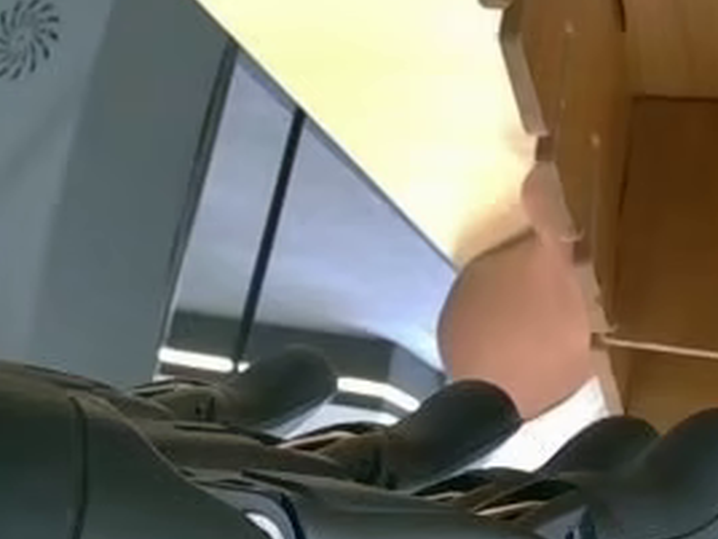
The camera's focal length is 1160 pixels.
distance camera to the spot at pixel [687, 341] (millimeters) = 216
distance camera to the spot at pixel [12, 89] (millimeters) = 1189
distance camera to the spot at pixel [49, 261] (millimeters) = 1116
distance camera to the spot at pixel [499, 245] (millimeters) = 641
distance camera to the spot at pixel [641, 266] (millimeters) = 225
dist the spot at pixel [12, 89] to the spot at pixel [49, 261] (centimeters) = 20
